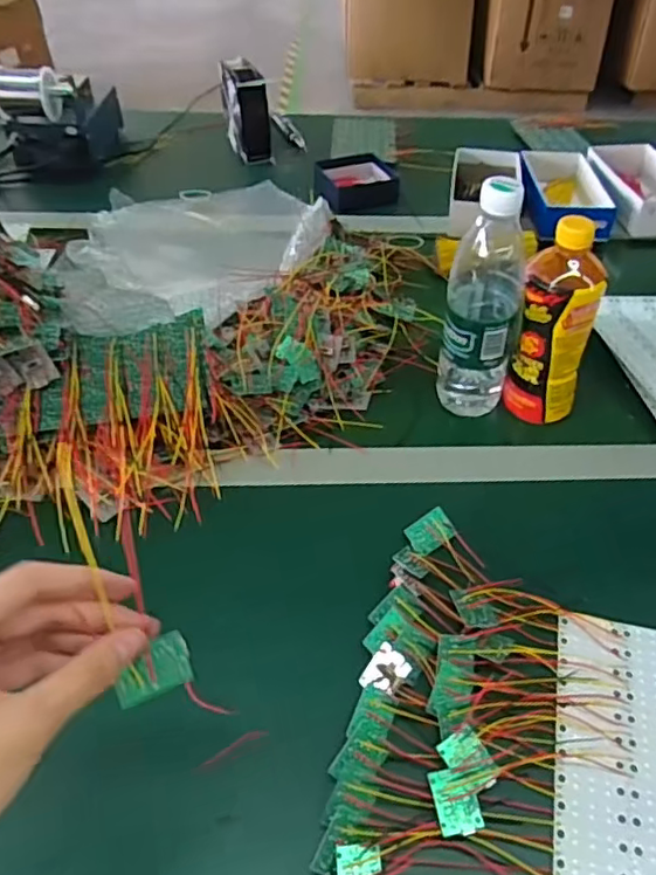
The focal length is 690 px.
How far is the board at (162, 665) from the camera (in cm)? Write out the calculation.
Edge pixels: (114, 685), (189, 652)
Real span ≈ 4.1 cm
Apparent span = √((189 - 114)² + (685 - 652)²) = 82 px
Distance = focal length × real span / apparent span = 690 × 4.1 / 82 = 34.5 cm
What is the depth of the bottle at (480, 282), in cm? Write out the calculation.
Edge pixels: (498, 176), (469, 417)
Real span ≈ 21.4 cm
Apparent span = √((498 - 469)² + (417 - 176)²) = 243 px
Distance = focal length × real span / apparent span = 690 × 21.4 / 243 = 60.8 cm
